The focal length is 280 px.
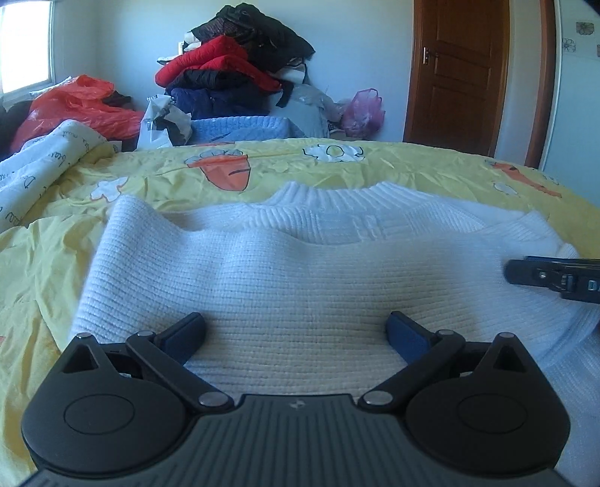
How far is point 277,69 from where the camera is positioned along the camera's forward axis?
136.5cm

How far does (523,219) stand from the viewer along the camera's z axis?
0.232 meters

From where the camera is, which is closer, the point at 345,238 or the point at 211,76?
the point at 345,238

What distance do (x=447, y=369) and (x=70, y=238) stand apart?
277 millimetres

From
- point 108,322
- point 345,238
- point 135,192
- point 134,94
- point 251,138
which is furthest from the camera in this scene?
point 134,94

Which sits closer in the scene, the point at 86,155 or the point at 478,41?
the point at 86,155

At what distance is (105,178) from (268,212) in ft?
0.909

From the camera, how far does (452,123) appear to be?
5.855ft

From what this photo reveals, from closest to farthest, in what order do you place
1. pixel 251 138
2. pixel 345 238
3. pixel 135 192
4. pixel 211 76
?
pixel 345 238 → pixel 135 192 → pixel 251 138 → pixel 211 76

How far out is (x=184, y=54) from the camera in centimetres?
115.6

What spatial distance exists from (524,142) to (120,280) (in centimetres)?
253.9

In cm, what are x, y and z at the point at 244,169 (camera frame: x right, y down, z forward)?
(-6.3, -9.6, 32.6)

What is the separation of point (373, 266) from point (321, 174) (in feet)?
0.625

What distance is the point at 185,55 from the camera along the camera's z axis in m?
1.151

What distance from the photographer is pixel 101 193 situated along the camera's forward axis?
27.7cm

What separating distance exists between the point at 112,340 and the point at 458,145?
2428mm

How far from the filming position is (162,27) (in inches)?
58.37

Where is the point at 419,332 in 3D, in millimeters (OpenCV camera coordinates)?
(50, 34, 102)

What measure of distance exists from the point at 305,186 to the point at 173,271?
0.539 ft

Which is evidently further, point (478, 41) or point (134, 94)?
point (134, 94)

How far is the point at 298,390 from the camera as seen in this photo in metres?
0.106

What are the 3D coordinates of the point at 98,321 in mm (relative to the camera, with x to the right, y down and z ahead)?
(-99, 37, 111)

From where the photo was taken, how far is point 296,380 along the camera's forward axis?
0.360 ft
